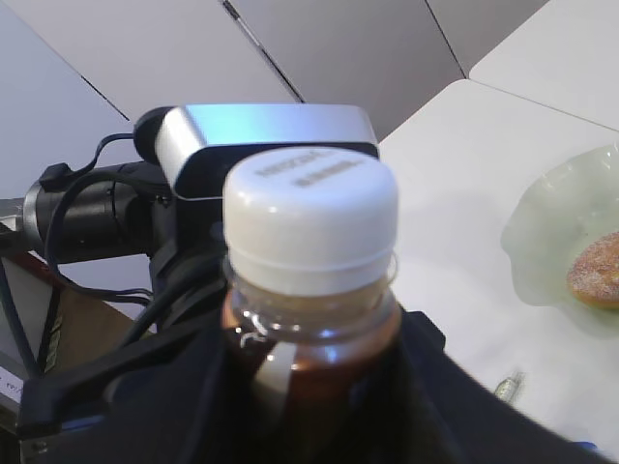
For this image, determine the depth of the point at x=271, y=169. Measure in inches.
It's about 3.3 inches away.
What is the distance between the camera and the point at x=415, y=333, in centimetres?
9.7 centimetres or so.
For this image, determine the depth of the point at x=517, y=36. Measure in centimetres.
Close to 83.3 centimetres.
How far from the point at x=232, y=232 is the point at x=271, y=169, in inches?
Looks like 0.5 inches.
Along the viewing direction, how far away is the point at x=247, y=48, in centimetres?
The point at x=247, y=48 sits about 126.4 centimetres away.
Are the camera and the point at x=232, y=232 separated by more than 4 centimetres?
yes
